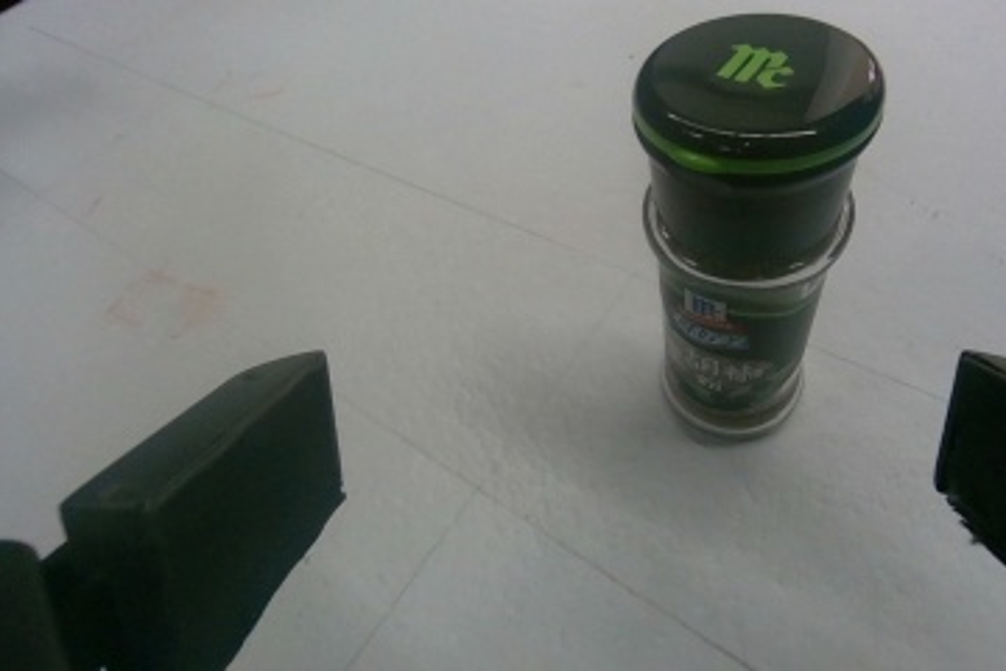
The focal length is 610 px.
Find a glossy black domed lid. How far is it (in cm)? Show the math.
Location: (761, 88)
Endpoints: (635, 95), (881, 95)
Apparent size = 881 − 635 = 246 px
Real size ≈ 3.8 cm
Depth = focal length × real size ÷ apparent size = 610 × 3.8 ÷ 246 = 9.4 cm
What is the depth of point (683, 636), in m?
0.15
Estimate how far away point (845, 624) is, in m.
0.15
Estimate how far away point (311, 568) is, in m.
0.18
